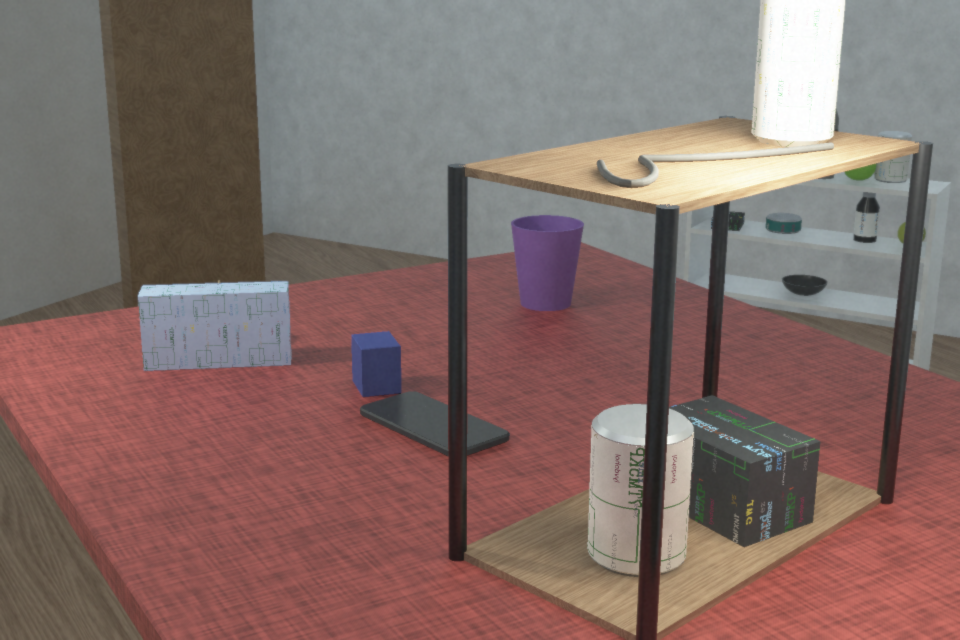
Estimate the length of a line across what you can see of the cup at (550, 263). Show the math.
Physical size ≈ 7.5 cm
Endpoints: (516, 263), (577, 263)
Size in pixels = 577 - 516 = 61 px
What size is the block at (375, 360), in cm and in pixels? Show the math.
Physical size ≈ 6.6 cm
Endpoints: (375, 332), (377, 395)
Size in pixels = √((377 - 375)² + (395 - 332)²) = 63 px
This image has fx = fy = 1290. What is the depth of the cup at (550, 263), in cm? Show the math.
Depth = focal length × physical size / size in pixels = 1290 × 7.5 / 61 = 158.6 cm
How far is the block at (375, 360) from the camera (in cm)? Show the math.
Depth = focal length × physical size / size in pixels = 1290 × 6.6 / 63 = 135.1 cm
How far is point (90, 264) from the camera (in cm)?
472.3
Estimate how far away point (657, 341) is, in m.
0.79
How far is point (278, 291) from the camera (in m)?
1.37
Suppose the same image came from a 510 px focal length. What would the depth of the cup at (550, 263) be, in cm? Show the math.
Depth = focal length × physical size / size in pixels = 510 × 7.5 / 61 = 62.7 cm
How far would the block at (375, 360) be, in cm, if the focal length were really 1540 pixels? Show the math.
Depth = focal length × physical size / size in pixels = 1540 × 6.6 / 63 = 161.3 cm
